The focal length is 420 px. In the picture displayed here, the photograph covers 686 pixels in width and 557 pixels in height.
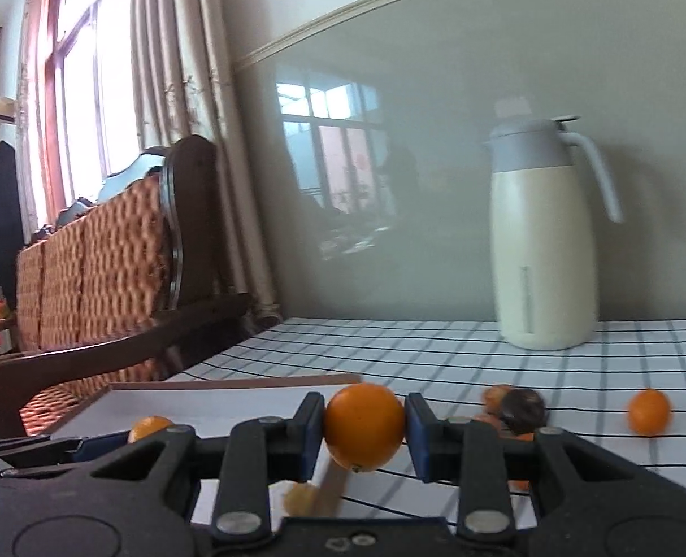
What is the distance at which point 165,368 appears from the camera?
2.438 ft

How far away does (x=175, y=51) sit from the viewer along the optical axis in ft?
2.659

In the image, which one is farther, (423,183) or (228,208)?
(228,208)

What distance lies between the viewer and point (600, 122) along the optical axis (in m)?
0.470

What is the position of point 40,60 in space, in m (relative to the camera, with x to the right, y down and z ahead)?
(-1.591, -1.161, 1.562)

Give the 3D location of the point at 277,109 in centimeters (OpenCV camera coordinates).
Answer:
(-13.0, -33.3, 77.9)

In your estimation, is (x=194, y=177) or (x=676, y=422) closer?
(x=676, y=422)

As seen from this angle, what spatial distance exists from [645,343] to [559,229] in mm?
177

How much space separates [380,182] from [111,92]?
126.3 centimetres

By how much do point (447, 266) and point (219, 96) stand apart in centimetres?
56.5

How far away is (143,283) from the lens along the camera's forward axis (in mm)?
776

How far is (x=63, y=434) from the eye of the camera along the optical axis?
367mm

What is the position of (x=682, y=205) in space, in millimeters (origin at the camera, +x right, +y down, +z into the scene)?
(452, -106, 425)

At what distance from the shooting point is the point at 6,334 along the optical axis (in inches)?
69.93

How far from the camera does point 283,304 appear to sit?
2.880 feet

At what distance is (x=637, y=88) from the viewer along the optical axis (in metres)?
0.425

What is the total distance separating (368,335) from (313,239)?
0.243 meters

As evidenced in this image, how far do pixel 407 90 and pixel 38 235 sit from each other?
1690mm

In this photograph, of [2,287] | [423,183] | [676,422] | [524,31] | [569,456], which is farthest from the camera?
[2,287]

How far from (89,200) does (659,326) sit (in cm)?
143.4

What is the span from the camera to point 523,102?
526mm

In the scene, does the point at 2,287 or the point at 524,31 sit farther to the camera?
the point at 2,287

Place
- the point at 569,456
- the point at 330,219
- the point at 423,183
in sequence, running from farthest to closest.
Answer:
the point at 330,219, the point at 423,183, the point at 569,456
